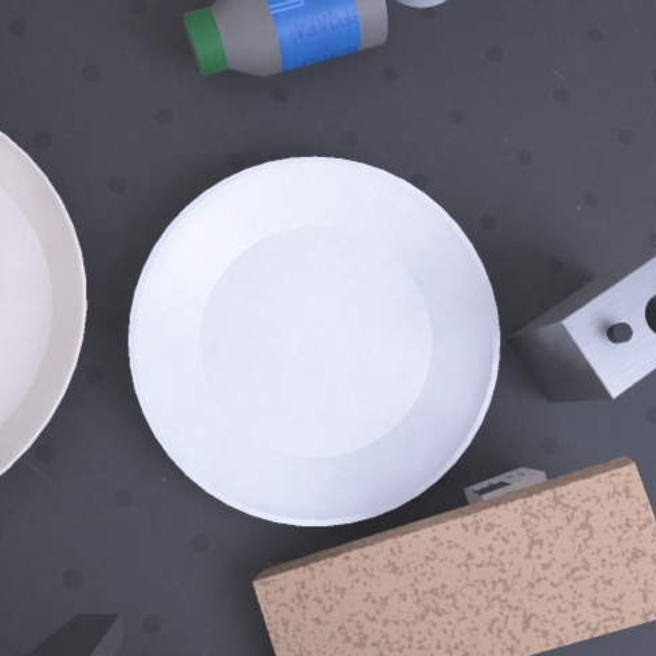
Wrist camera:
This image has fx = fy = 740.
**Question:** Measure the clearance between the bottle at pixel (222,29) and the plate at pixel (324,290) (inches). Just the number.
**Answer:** 2

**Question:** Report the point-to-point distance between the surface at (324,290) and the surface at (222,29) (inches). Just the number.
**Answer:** 5

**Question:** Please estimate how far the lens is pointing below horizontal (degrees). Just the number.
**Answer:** 82

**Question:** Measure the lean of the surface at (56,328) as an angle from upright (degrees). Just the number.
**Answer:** 57

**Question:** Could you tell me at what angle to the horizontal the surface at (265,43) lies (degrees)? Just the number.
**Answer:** 47

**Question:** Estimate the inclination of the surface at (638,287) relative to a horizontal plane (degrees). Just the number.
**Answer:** 0

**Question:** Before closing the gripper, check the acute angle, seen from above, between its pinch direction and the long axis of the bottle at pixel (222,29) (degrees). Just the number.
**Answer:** 20

